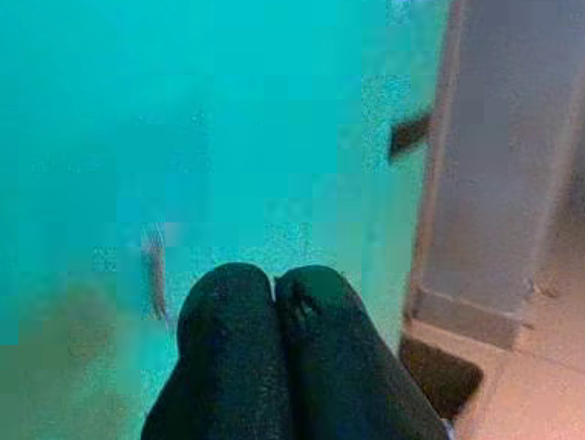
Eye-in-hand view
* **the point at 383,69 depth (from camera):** 26 cm
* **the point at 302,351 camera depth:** 7 cm
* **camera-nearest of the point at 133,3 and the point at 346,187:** the point at 133,3
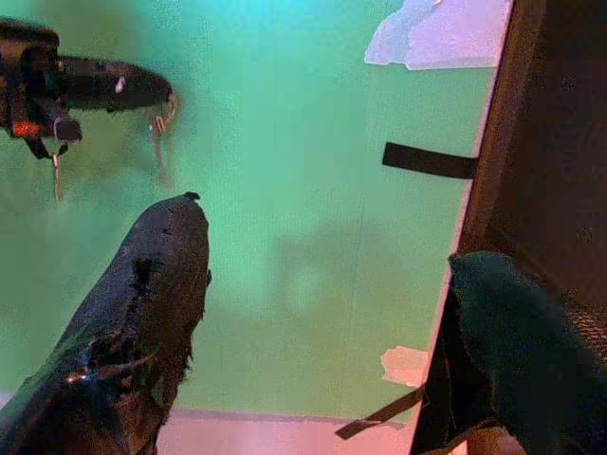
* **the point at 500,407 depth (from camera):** 8 cm
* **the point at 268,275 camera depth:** 33 cm
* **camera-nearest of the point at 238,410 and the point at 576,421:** the point at 576,421
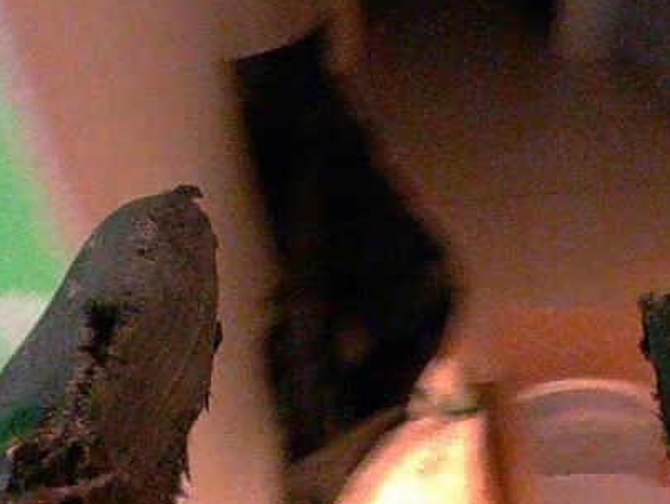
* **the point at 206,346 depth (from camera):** 9 cm
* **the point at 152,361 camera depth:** 7 cm
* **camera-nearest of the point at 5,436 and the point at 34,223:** the point at 5,436
